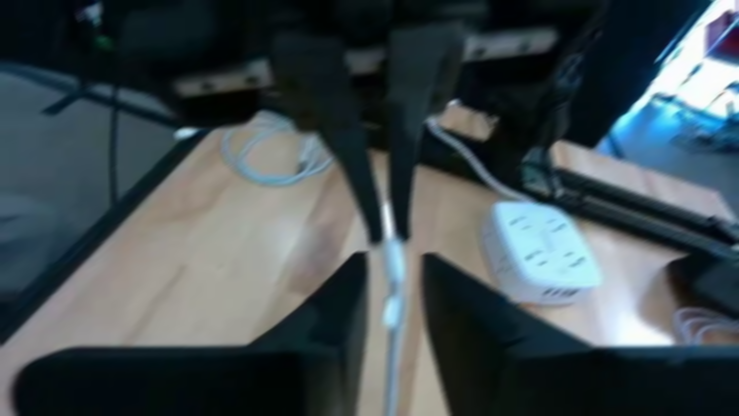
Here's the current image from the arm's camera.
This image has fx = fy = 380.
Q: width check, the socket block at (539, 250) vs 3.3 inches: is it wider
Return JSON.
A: {"value": true}
